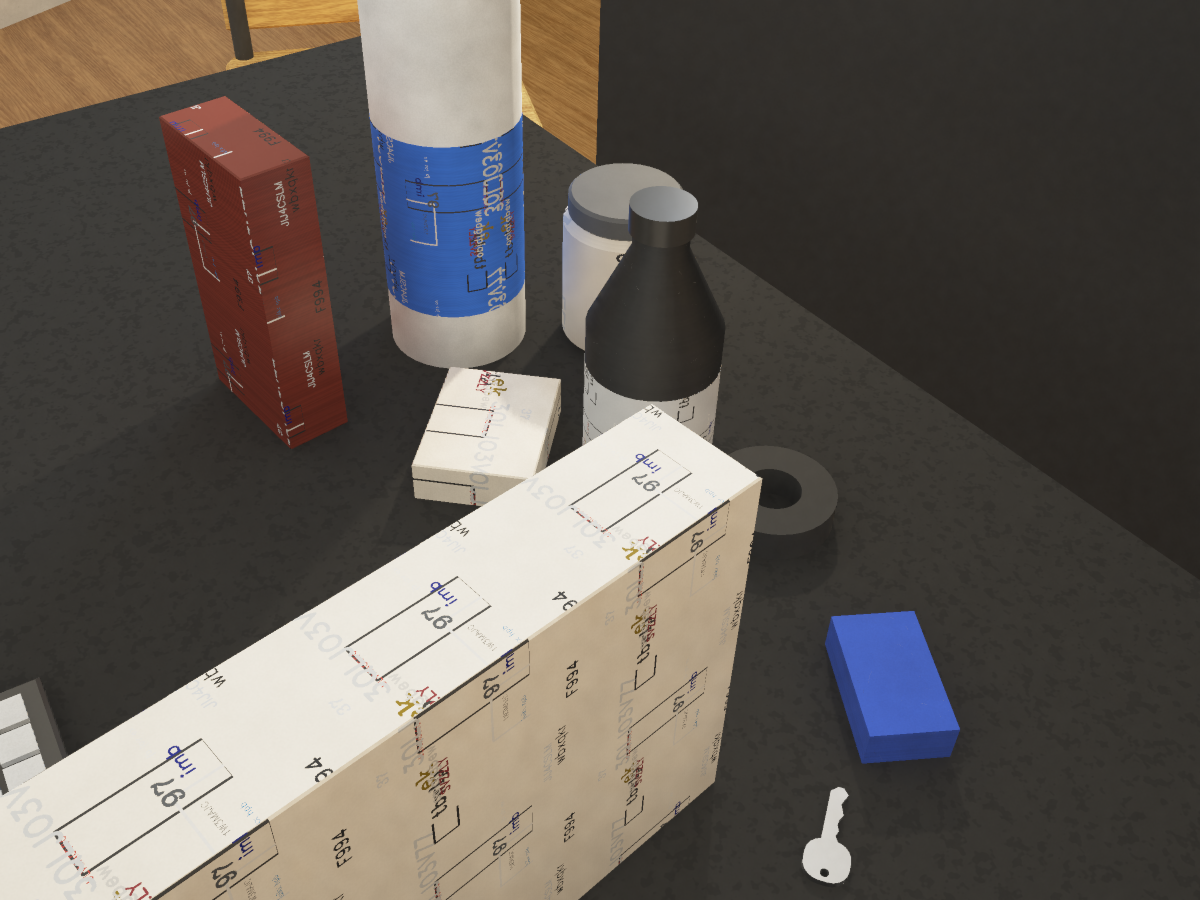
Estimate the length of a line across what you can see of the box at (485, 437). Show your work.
Physical span: about 7.2 cm
Edges: (425, 430), (550, 446)
Apparent span = sqrt((550 - 425)^2 + (446 - 430)^2) = 126 px
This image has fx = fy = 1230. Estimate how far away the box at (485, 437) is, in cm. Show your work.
Depth = focal length * physical span / apparent span = 1230 * 7.2 / 126 = 70.3 cm
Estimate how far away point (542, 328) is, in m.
0.817
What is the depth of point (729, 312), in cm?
83.6
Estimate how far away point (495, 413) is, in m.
0.710
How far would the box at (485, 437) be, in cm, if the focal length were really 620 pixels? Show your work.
Depth = focal length * physical span / apparent span = 620 * 7.2 / 126 = 35.4 cm
